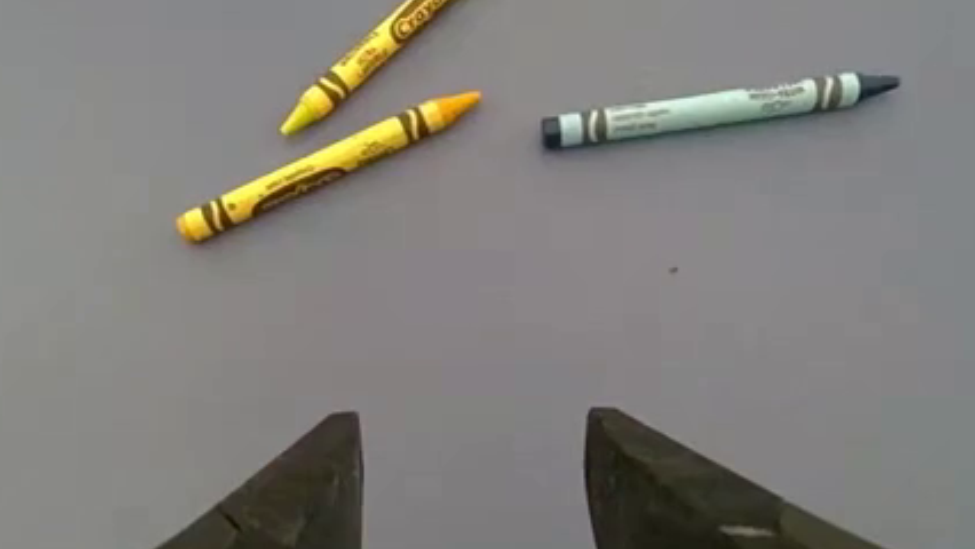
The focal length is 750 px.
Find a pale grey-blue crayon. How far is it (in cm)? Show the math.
Location: (715, 108)
Endpoints: (543, 134), (899, 83)
Size in the image = √((899 - 543)² + (134 - 83)²) = 360 px
Actual size ≈ 9.2 cm
Distance from the camera = focal length · actual size / size in the image = 750 · 9.2 / 360 = 19.2 cm
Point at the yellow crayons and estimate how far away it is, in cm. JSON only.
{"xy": [326, 168], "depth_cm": 20.6}
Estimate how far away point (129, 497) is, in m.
0.194
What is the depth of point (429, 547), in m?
0.181
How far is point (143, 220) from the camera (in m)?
0.216
